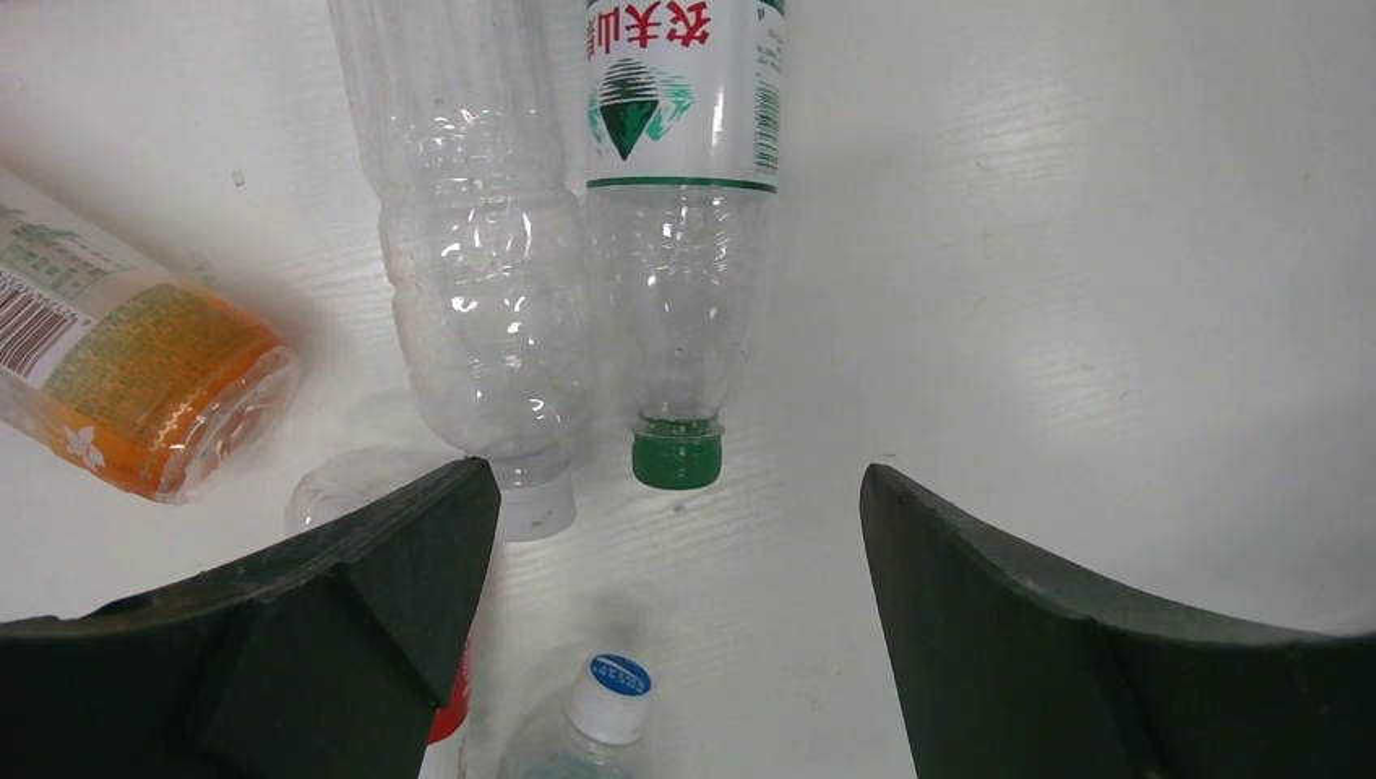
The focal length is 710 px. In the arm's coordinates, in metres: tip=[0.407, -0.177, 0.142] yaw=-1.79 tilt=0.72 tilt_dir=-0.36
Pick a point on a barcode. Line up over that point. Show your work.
Barcode: at (766, 96)
Spot straight below the gripper: (655, 400)
Gap right in the image ~ 0.034 m
Gap up in the image ~ 0.095 m
Image right, in the arm's axes = (cos(yaw), sin(yaw)) = (cos(-1.79), sin(-1.79)) = (-0.217, -0.976)
Image up, in the arm's axes = (-sin(yaw), cos(yaw)) = (0.976, -0.217)
Move = gap right * image right + gap up * image up = 0.034 * (-0.217, -0.976) + 0.095 * (0.976, -0.217) = (0.085, -0.054) m
New position = tip + move = (0.407, -0.177) + (0.085, -0.054) = (0.492, -0.231) m
Length of the move = sqrt(0.085**2 + (-0.054)**2) = 0.101 m
Lined up before moving (within 0.02 m)? 0.101 >= 0.02, so no
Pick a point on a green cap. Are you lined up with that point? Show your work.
Green cap: at (675, 450)
Spot straight below the gripper: (655, 400)
Gap right in the image ~ 0.006 m
Gap up in the image ~ -0.017 m
Image right, in the arm's axes = (cos(yaw), sin(yaw)) = (cos(-1.79), sin(-1.79)) = (-0.217, -0.976)
Image up, in the arm's axes = (-sin(yaw), cos(yaw)) = (0.976, -0.217)
Move = gap right * image right + gap up * image up = 0.006 * (-0.217, -0.976) + (-0.017) * (0.976, -0.217) = (-0.018, -0.002) m
New position = tip + move = (0.407, -0.177) + (-0.018, -0.002) = (0.389, -0.179) m
Length of the move = sqrt((-0.018)**2 + (-0.002)**2) = 0.018 m
Lined up (within 0.02 m)? 0.018 < 0.02, so yes
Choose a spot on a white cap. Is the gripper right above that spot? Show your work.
White cap: at (609, 697)
Spot straight below the gripper: (655, 400)
Gap right in the image ~ -0.019 m
Gap up in the image ~ -0.109 m
Image right, in the arm's axes = (cos(yaw), sin(yaw)) = (cos(-1.79), sin(-1.79)) = (-0.217, -0.976)
Image up, in the arm's axes = (-sin(yaw), cos(yaw)) = (0.976, -0.217)
Move = gap right * image right + gap up * image up = -0.019 * (-0.217, -0.976) + (-0.109) * (0.976, -0.217) = (-0.102, 0.042) m
New position = tip + move = (0.407, -0.177) + (-0.102, 0.042) = (0.305, -0.135) m
Length of the move = sqrt((-0.102)**2 + 0.042**2) = 0.110 m
Lined up (within 0.02 m)? 0.110 >= 0.02, so no
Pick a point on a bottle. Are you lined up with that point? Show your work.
Bottle: at (447, 73)
Spot straight below the gripper: (655, 400)
Gap right in the image ~ -0.059 m
Gap up in the image ~ 0.098 m
Image right, in the arm's axes = (cos(yaw), sin(yaw)) = (cos(-1.79), sin(-1.79)) = (-0.217, -0.976)
Image up, in the arm's axes = (-sin(yaw), cos(yaw)) = (0.976, -0.217)
Move = gap right * image right + gap up * image up = -0.059 * (-0.217, -0.976) + 0.098 * (0.976, -0.217) = (0.108, 0.036) m
New position = tip + move = (0.407, -0.177) + (0.108, 0.036) = (0.515, -0.141) m
Length of the move = sqrt(0.108**2 + 0.036**2) = 0.114 m
Lined up (within 0.02 m)? 0.114 >= 0.02, so no
